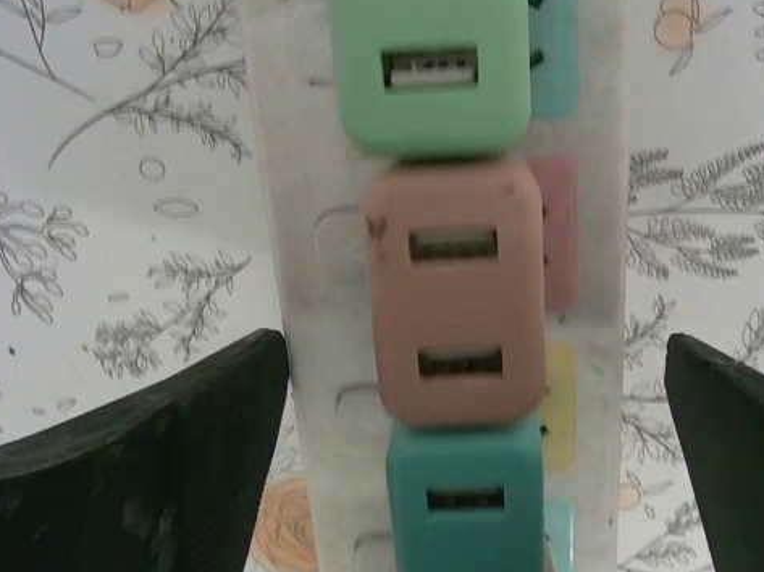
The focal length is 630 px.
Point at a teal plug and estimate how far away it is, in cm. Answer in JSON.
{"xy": [462, 546], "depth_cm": 10.5}
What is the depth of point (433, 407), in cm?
9.8
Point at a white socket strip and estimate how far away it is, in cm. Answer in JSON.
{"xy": [281, 199], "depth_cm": 13.0}
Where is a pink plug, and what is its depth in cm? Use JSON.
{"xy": [454, 288], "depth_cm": 9.2}
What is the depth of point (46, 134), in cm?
16.1
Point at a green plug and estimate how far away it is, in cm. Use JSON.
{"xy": [427, 13], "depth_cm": 8.9}
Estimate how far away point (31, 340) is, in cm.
17.8
